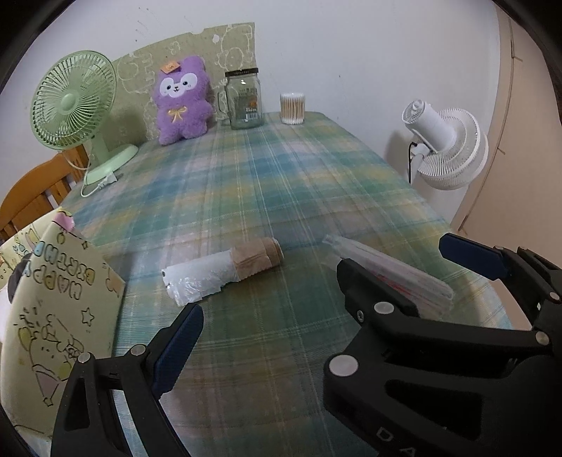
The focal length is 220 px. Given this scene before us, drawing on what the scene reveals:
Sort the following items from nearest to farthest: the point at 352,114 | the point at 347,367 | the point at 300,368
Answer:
the point at 347,367 < the point at 300,368 < the point at 352,114

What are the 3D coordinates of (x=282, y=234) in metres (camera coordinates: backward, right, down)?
(-0.198, -0.001, -0.011)

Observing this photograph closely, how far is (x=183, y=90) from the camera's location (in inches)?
13.59

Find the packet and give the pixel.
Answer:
[386,267]

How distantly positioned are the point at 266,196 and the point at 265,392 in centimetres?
19.4

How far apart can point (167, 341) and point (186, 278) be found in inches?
2.86

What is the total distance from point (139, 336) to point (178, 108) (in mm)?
450

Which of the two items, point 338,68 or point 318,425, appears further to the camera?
point 338,68

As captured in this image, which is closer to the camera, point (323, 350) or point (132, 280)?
point (323, 350)

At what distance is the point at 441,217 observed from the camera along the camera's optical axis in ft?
0.688

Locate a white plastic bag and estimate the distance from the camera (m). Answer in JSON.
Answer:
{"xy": [225, 272], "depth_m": 0.153}

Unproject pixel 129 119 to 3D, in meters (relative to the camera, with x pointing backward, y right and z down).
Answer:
(-0.407, -0.426, -0.350)

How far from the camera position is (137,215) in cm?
23.5

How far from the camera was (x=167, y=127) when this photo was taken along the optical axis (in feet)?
1.244

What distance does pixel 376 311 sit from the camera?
0.063 meters

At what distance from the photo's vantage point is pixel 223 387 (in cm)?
11.2

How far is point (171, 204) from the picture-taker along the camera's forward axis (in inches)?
9.60

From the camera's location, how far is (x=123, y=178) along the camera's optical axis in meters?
0.323

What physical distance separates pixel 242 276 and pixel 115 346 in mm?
127
